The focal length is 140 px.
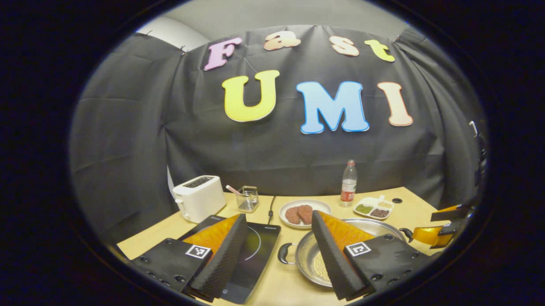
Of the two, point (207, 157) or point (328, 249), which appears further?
point (207, 157)

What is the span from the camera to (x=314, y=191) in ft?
2.359

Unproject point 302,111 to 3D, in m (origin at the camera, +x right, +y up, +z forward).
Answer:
(0.158, 0.248, 0.694)

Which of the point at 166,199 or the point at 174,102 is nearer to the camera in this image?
the point at 166,199

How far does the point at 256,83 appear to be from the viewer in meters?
0.732

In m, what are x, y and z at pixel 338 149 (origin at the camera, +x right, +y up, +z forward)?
(0.338, 0.021, 0.672)

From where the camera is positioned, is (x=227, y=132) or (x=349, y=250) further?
(x=227, y=132)

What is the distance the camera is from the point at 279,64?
2.267ft

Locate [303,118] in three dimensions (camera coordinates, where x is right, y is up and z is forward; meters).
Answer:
(0.159, 0.205, 0.698)

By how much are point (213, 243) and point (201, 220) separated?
20.70 inches

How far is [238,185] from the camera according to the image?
81.0cm

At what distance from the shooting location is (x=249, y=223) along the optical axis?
41.1 centimetres

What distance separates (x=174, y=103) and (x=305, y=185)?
114.0 centimetres

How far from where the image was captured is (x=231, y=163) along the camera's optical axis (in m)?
0.797

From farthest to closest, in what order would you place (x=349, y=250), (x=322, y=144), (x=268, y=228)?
(x=322, y=144), (x=268, y=228), (x=349, y=250)

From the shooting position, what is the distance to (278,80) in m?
0.703

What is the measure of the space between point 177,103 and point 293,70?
86.2 centimetres

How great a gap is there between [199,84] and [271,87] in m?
0.547

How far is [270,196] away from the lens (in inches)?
29.88

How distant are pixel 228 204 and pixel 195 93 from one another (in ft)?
2.799

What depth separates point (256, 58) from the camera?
2.329 feet

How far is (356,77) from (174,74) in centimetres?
142.4

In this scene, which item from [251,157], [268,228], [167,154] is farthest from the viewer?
[167,154]
